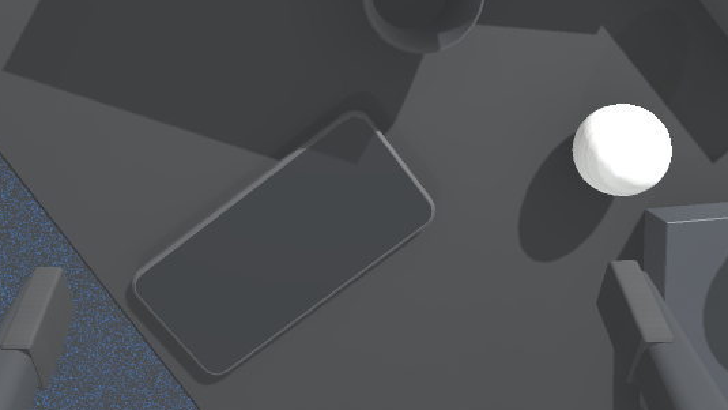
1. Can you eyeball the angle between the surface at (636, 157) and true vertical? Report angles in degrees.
81
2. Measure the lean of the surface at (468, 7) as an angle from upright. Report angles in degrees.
10
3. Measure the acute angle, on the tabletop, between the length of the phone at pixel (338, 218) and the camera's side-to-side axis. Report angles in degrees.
37
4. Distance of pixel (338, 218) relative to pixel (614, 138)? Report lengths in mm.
131
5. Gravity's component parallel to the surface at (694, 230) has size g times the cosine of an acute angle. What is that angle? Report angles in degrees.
90
